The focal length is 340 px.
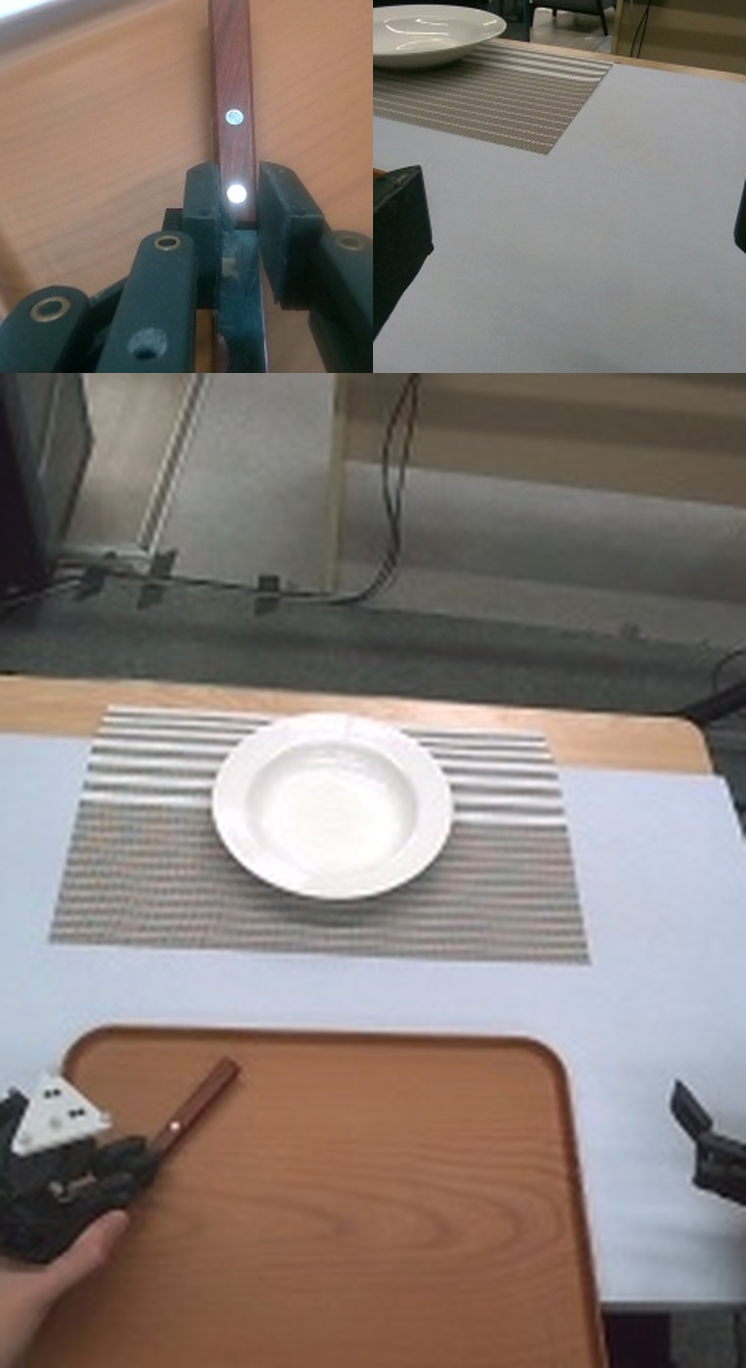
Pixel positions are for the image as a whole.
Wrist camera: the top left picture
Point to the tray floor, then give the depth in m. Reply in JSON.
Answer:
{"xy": [67, 155], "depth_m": 0.122}

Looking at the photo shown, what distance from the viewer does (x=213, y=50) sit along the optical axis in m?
0.11

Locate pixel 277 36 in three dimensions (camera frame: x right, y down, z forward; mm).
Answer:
(42, -70, 154)

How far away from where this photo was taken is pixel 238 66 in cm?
10.9

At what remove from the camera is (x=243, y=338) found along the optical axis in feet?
0.29

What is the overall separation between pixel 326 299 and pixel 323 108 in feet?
0.32

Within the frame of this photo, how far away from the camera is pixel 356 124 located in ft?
0.47

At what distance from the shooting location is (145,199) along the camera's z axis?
12.0cm

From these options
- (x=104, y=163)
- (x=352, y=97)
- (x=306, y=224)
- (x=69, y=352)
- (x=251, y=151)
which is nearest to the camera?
(x=69, y=352)

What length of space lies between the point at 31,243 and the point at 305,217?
0.283 ft

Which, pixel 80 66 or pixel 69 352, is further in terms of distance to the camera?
pixel 80 66

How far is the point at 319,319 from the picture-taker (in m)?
0.07

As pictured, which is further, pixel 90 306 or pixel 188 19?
pixel 188 19

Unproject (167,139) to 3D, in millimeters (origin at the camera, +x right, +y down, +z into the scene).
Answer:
(-7, -18, 129)

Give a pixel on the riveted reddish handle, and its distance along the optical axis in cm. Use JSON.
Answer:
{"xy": [232, 93], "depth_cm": 10.6}

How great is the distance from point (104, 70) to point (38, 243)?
7.1 centimetres

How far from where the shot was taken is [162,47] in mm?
144

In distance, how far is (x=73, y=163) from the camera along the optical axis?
0.399ft

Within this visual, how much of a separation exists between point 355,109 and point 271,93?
0.04 m
